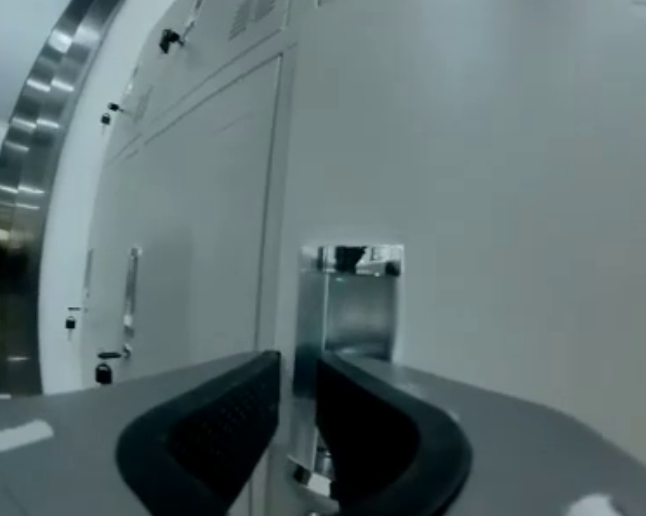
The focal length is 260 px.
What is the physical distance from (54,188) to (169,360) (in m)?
0.540

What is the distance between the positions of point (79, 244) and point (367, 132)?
670 millimetres

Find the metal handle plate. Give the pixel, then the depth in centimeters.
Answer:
[358,299], 11.6 centimeters

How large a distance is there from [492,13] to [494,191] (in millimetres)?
93

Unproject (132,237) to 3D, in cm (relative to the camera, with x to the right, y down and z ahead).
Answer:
(-24.7, -2.1, 29.2)

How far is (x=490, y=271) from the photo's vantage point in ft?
0.304

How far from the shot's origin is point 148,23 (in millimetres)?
508

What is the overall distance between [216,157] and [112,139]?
49.2 cm

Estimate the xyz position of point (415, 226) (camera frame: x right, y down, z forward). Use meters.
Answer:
(0.040, -0.013, 0.109)

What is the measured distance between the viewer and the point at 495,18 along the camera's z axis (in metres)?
0.083

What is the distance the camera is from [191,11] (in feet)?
0.959

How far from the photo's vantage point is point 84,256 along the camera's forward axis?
47.0cm

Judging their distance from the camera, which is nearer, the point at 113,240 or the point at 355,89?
the point at 355,89

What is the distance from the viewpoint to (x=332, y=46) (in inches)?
5.30

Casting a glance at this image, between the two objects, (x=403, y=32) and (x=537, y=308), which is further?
(x=403, y=32)

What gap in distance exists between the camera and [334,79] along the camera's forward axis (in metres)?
0.134

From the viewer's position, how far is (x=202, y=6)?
269 millimetres

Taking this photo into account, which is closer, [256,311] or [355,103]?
[355,103]
